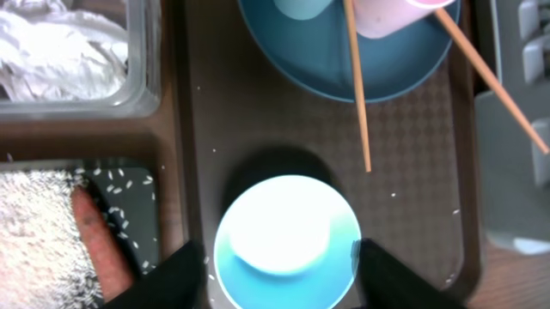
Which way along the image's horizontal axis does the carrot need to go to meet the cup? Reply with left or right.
right
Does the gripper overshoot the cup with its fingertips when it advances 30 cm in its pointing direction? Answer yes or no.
yes
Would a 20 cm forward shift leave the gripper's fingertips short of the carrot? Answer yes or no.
no
